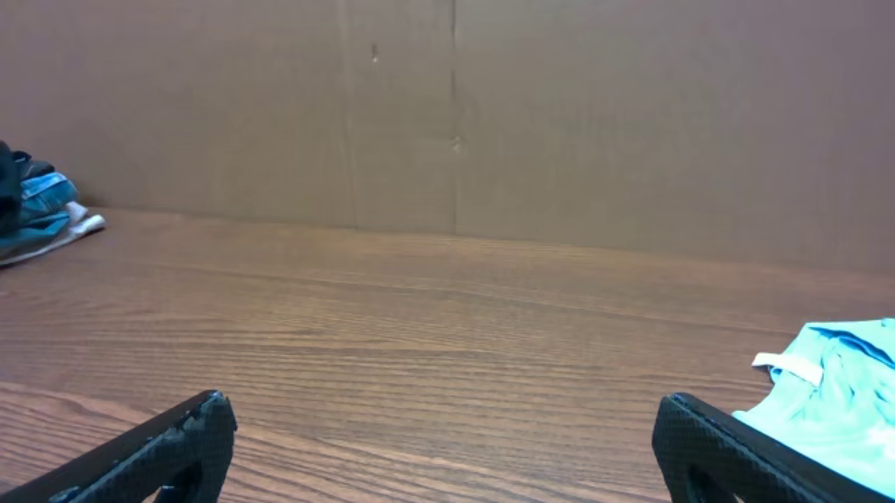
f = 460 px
Getting the fingertips onto the cloth seen at 831,419 requires moving 28.3 cm right, 17.9 cm down and 17.8 cm forward.
